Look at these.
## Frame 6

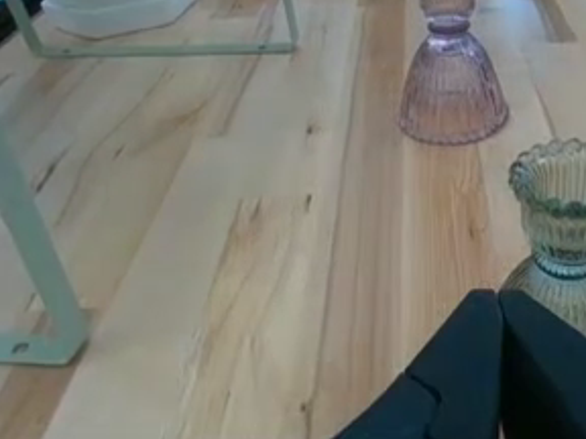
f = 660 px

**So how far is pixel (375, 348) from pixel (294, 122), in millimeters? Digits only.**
208

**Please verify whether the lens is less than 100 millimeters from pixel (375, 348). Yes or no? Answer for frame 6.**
no

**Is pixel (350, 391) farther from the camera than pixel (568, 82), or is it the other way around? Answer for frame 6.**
pixel (568, 82)

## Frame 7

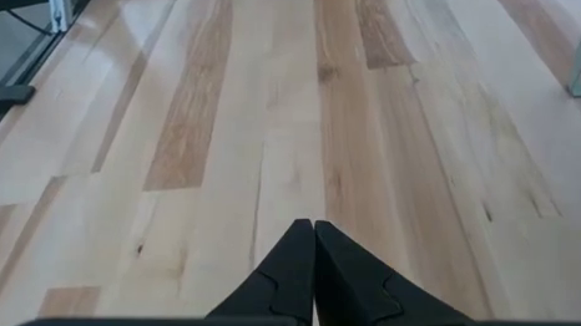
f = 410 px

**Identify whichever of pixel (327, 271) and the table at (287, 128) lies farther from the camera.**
table at (287, 128)

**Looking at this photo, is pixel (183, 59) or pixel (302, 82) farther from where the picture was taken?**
pixel (183, 59)

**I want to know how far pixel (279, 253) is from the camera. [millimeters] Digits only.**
82

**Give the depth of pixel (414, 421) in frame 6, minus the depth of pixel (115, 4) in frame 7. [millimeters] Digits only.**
-484

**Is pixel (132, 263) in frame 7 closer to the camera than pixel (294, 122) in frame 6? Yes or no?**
yes

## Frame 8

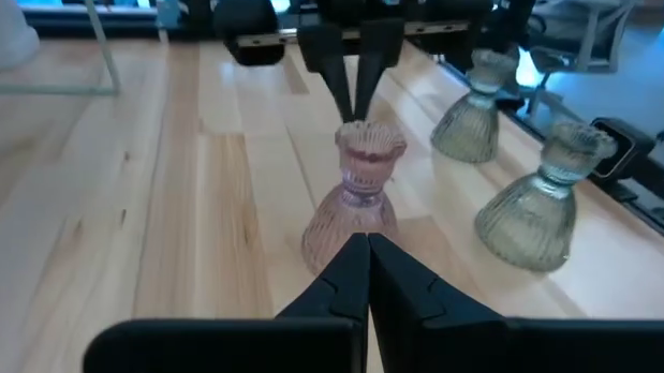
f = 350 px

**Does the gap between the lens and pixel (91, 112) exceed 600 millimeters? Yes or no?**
no

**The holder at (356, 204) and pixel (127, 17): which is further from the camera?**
pixel (127, 17)

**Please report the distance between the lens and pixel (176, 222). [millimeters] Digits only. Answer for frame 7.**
268

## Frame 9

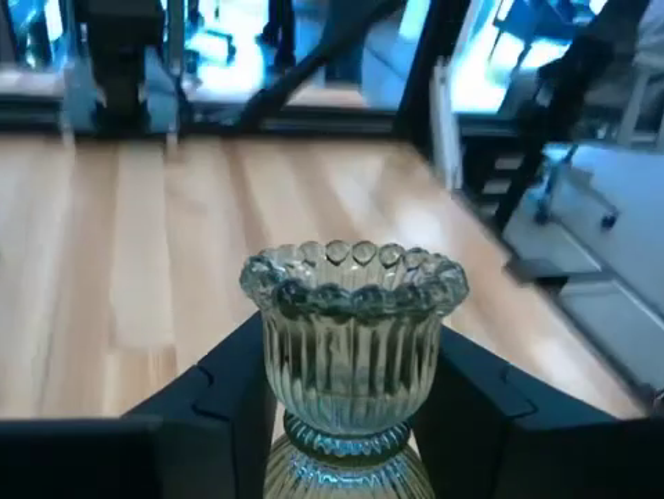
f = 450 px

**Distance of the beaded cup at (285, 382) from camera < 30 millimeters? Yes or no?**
no

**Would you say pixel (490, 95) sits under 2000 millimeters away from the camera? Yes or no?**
yes

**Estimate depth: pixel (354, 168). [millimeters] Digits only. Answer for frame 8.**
189

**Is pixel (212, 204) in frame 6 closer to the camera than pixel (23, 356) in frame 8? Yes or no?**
no

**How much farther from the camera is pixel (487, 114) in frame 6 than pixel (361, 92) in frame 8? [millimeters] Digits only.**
127

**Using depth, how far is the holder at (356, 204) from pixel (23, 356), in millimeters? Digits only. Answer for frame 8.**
187

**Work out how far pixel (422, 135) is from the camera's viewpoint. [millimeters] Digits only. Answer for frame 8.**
386

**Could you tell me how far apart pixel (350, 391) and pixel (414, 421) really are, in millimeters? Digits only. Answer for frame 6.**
198

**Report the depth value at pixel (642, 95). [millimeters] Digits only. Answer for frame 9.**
1879

